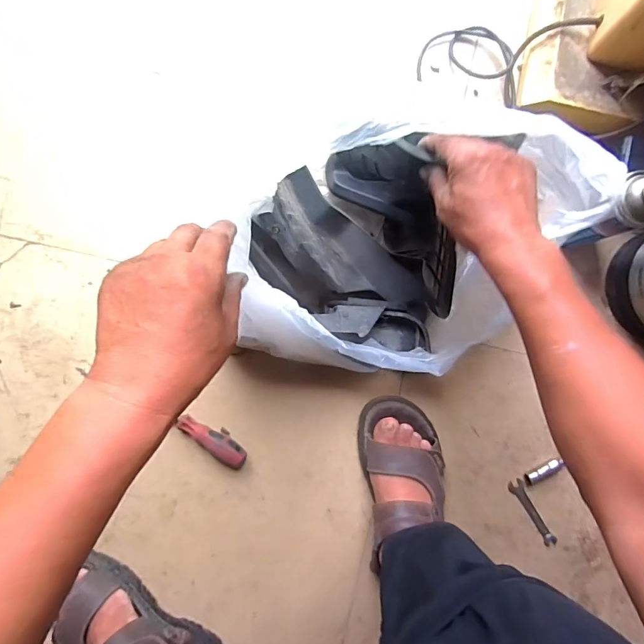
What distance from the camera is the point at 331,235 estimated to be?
0.57 m

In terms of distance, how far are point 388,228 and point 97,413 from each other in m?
0.45

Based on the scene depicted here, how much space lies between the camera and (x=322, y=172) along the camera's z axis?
61.3cm

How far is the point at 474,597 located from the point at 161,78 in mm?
725

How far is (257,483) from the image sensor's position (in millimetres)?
614

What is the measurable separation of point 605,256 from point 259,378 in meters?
0.56

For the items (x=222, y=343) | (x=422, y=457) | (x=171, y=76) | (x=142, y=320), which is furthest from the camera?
(x=171, y=76)

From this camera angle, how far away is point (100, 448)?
9.73 inches

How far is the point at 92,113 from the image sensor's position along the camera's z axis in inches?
24.37

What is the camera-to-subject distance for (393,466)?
1.882 ft

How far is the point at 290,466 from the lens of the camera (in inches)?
24.12

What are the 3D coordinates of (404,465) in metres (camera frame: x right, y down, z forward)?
(0.116, 0.202, 0.570)

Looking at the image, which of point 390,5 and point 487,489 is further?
point 390,5

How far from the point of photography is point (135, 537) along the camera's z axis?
61.9 centimetres

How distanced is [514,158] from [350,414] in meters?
0.40

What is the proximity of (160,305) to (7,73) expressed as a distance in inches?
23.36

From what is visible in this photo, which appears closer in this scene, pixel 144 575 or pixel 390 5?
pixel 144 575

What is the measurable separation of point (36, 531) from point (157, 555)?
0.46m

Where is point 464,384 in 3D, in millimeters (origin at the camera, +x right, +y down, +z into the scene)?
(217, 96, 615)

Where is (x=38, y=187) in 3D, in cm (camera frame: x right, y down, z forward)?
(-39.3, -18.6, 61.1)

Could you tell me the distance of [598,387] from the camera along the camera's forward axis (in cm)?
30.7

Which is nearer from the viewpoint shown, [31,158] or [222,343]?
[222,343]

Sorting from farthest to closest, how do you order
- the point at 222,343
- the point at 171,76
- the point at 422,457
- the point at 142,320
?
the point at 171,76 > the point at 422,457 > the point at 222,343 > the point at 142,320
